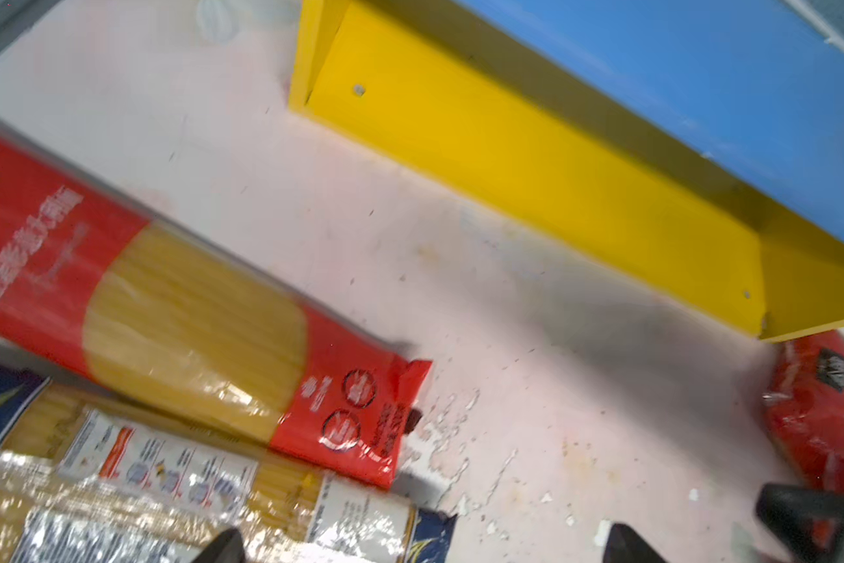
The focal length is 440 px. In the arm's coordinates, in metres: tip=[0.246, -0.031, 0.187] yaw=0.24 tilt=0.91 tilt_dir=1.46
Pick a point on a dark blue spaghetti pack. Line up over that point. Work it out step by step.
Dark blue spaghetti pack: pixel (86, 493)
Where the gripper would land: (302, 506)
Error right in the image ≈ -0.094 m
Error up in the image ≈ 0.009 m
Image right, in the arm's axes = (cos(yaw), sin(yaw)) = (cos(0.24), sin(0.24)) = (0.971, 0.238)
Image up, in the arm's axes = (-sin(yaw), cos(yaw)) = (-0.238, 0.971)
Move = error right · image right + error up · image up = -0.094 · (0.971, 0.238) + 0.009 · (-0.238, 0.971) = (-0.093, -0.014) m
Goal = tip + move = (0.246, -0.031) + (-0.093, -0.014) = (0.153, -0.045) m
Length of the move = √((-0.093)² + (-0.014)²) = 0.094 m
Lined up to begin with (within 0.02 m)? 0.094 ≥ 0.02, so no
